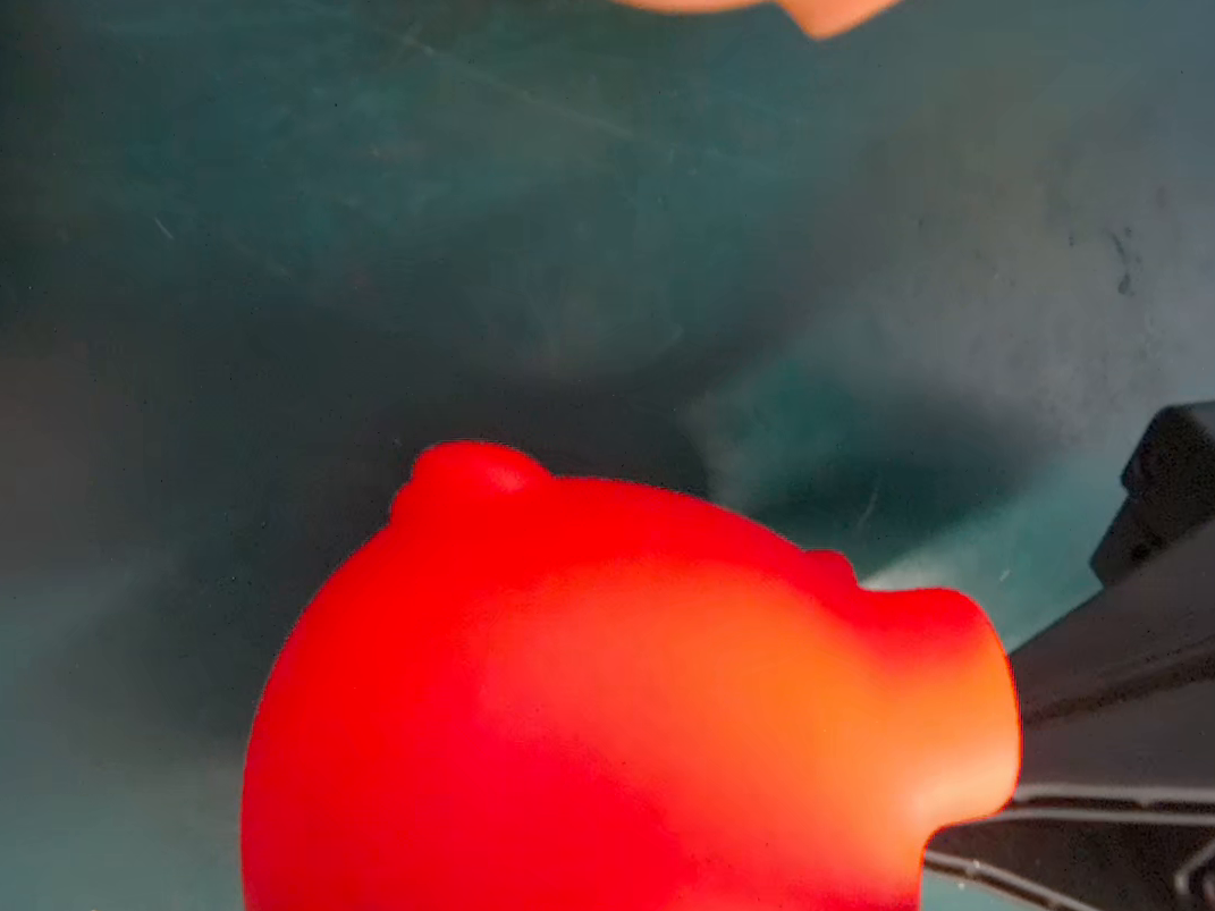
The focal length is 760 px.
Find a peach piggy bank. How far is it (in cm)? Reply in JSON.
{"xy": [615, 753], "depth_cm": 8.3}
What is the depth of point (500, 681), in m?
0.085
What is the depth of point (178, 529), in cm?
14.1
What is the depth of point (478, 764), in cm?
8.4
